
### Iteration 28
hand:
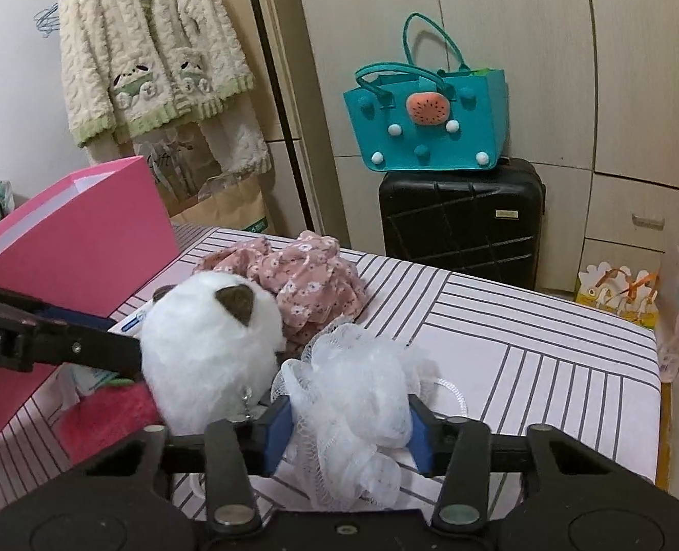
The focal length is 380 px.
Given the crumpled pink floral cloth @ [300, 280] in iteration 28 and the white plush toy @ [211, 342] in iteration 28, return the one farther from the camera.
the crumpled pink floral cloth

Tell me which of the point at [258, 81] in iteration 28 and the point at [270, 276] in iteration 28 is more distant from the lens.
the point at [258, 81] in iteration 28


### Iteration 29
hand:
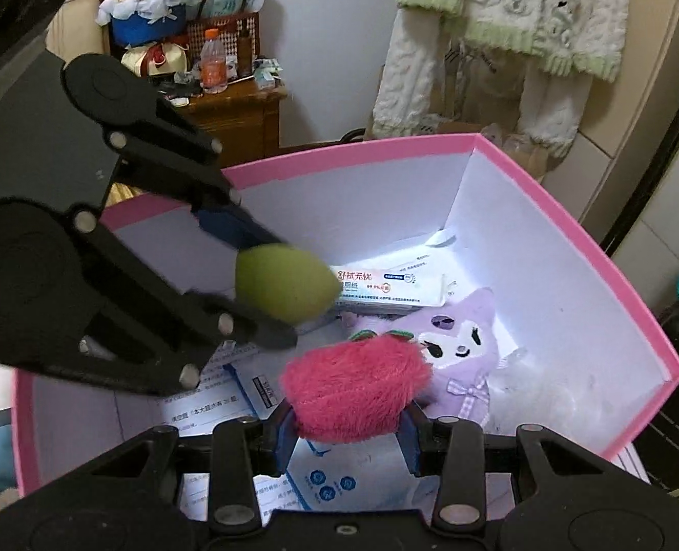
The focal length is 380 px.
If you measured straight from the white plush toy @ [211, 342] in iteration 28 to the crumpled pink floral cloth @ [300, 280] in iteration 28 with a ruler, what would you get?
0.063 m

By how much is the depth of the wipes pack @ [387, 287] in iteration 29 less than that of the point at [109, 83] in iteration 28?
0.544 m

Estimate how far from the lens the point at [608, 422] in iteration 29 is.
0.146 m

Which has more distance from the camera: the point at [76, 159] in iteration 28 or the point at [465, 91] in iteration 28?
the point at [76, 159] in iteration 28

